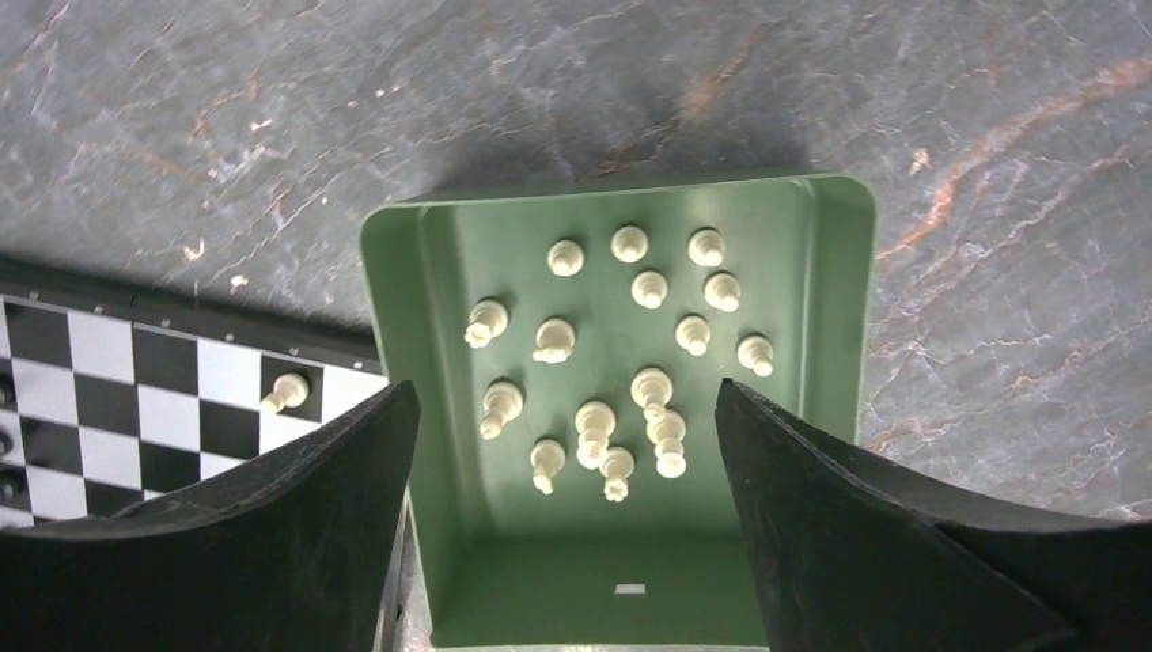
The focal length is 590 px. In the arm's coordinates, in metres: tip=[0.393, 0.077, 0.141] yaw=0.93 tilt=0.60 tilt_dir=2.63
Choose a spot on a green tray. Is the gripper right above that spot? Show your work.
Green tray: pixel (612, 572)
Where the gripper would land: (593, 287)
Offset right in the image ≈ 0.011 m
Offset up in the image ≈ -0.140 m
Image right, in the arm's axes = (cos(yaw), sin(yaw)) = (cos(0.93), sin(0.93)) = (0.598, 0.802)
Image up, in the arm's axes = (-sin(yaw), cos(yaw)) = (-0.802, 0.598)
Move = offset right * image right + offset up * image up = 0.011 * (0.598, 0.802) + (-0.140) * (-0.802, 0.598) = (0.119, -0.075) m
New position = tip + move = (0.393, 0.077) + (0.119, -0.075) = (0.512, 0.002) m
Distance to move = sqrt(0.119^2 + (-0.075)^2) = 0.141 m
Lined up (within 0.02 m)? 0.141 >= 0.02, so no
